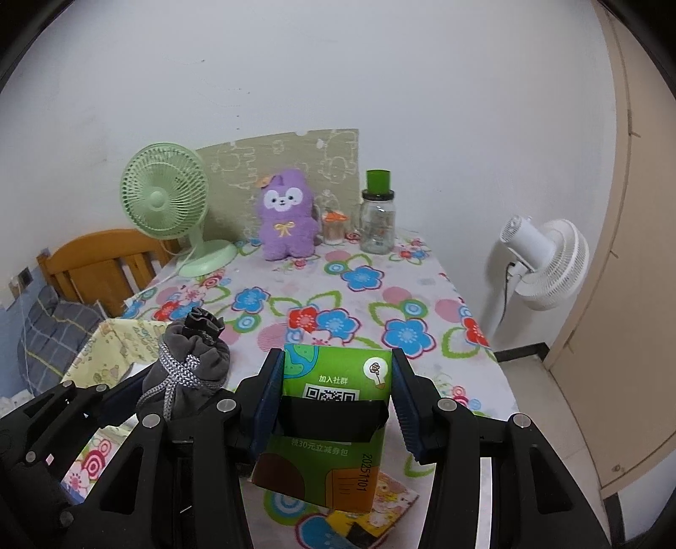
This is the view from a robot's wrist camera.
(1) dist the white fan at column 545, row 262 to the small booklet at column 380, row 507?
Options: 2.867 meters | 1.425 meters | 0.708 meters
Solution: 0.708 meters
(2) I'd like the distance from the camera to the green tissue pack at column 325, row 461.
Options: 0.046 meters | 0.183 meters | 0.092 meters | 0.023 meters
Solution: 0.092 meters
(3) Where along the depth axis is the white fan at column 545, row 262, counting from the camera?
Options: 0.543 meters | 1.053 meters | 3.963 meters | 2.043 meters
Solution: 0.543 meters
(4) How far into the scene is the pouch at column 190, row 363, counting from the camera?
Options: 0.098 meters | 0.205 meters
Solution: 0.098 meters
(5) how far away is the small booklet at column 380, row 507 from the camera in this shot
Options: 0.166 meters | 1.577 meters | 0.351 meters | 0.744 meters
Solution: 0.166 meters
